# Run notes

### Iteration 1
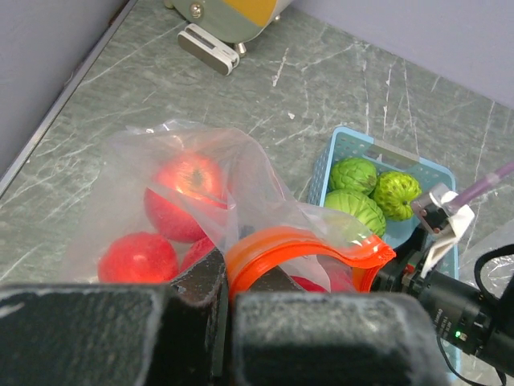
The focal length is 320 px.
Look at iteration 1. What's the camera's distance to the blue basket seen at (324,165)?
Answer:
approximately 44.2 centimeters

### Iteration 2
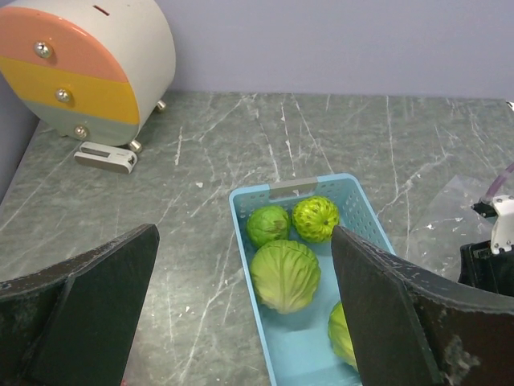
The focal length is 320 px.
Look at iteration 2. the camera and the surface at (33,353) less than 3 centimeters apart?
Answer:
no
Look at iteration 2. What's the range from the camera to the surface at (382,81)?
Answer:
approximately 74.6 centimeters
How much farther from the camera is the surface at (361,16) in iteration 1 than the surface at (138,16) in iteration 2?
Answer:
14.5 centimeters
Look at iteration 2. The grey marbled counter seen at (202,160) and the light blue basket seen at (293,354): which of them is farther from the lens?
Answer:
the grey marbled counter
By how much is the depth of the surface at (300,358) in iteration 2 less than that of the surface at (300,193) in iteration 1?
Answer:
7.1 centimeters
